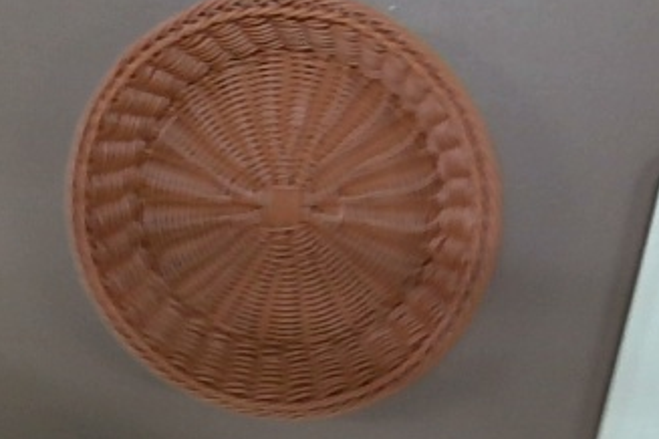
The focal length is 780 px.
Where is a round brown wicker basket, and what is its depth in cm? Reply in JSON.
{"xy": [287, 182], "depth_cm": 56.2}
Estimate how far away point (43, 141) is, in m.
0.582
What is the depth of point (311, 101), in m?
0.549
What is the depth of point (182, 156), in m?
0.565
